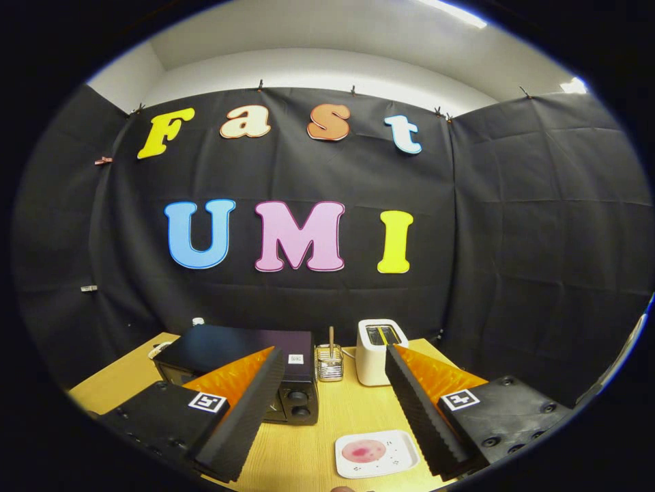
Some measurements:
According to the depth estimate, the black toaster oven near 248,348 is 42.2 centimetres from the camera.
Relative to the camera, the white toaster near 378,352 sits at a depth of 48.7 centimetres.
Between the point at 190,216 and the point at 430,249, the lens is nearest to the point at 190,216.
